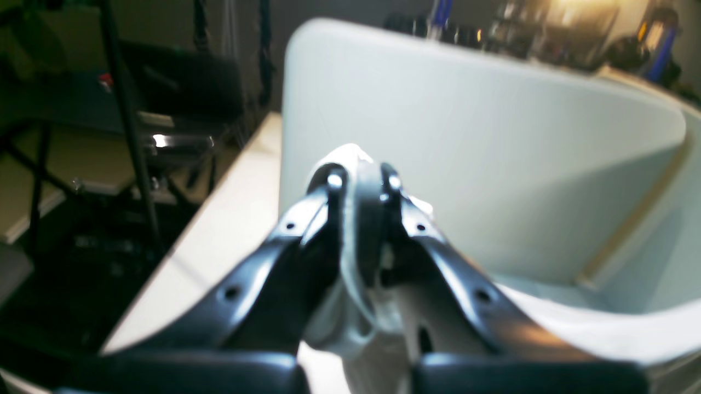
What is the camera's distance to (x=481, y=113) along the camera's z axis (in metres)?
0.509

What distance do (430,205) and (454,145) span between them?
13.3cm

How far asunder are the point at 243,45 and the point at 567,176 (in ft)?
4.284

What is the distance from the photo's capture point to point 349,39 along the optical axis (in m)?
0.458

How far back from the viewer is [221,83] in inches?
40.19

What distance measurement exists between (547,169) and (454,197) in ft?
0.577

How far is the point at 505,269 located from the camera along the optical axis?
27.16 inches

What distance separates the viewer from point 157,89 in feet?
3.375

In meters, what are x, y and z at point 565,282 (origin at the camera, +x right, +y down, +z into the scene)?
(0.499, 0.197, 0.705)

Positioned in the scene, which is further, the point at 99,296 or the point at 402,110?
the point at 99,296

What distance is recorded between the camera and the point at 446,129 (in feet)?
1.724

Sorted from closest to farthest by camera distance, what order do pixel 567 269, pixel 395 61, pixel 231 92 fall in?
pixel 395 61 → pixel 567 269 → pixel 231 92

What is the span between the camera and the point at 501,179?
57.2 centimetres

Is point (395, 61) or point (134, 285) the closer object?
point (395, 61)

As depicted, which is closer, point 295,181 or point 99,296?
point 295,181

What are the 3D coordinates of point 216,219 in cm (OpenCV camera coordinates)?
(-34.8, 4.9, 73.6)

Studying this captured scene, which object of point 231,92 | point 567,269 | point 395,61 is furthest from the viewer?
point 231,92

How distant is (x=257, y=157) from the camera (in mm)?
1040

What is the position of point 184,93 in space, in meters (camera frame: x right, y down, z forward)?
(-0.603, -0.373, 1.037)

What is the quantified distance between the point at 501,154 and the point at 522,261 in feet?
0.930

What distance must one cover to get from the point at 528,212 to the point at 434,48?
37.7 cm

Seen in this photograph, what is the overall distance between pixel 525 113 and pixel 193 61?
3.323 ft

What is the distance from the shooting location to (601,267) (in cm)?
68.6
